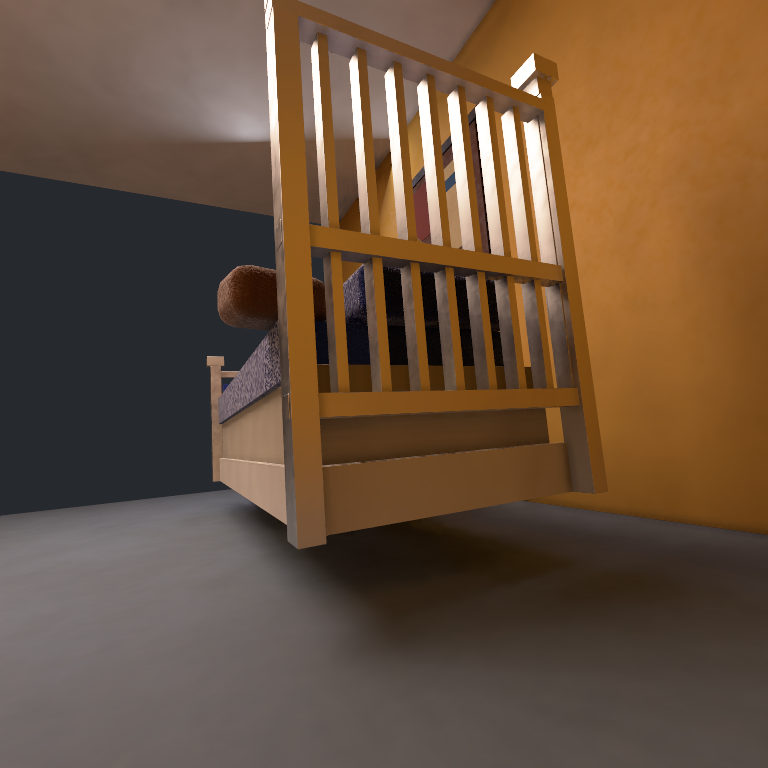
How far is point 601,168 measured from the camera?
1719mm

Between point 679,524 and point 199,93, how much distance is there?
11.487ft

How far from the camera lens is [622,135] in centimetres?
163.8

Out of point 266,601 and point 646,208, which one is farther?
point 646,208

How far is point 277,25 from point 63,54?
2458 millimetres

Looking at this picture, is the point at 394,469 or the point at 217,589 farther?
the point at 217,589

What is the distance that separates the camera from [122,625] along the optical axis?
0.932 meters

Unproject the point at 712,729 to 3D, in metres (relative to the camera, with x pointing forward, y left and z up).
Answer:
(0.497, -0.390, -0.411)

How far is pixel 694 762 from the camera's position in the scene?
1.482 feet

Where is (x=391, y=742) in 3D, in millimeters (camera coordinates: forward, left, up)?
(514, -9, -441)

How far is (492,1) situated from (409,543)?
2811 mm

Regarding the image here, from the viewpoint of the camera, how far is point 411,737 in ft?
1.707

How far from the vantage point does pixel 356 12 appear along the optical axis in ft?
7.494

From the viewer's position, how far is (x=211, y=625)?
0.897 metres

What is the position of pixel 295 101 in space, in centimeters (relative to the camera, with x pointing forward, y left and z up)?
(90.0, 19.0, 60.8)

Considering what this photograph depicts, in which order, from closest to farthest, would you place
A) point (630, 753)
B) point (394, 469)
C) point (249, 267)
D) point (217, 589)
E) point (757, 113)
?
1. point (630, 753)
2. point (394, 469)
3. point (249, 267)
4. point (217, 589)
5. point (757, 113)

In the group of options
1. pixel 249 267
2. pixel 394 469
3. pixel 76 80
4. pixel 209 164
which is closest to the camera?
pixel 394 469

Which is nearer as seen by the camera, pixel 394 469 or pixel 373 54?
pixel 394 469

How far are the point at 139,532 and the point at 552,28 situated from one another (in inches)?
121.57

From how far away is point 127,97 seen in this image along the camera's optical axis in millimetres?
2717

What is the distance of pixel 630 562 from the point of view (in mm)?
1097

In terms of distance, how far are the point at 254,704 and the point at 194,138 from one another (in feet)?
11.854

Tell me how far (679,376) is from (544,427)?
0.616 metres
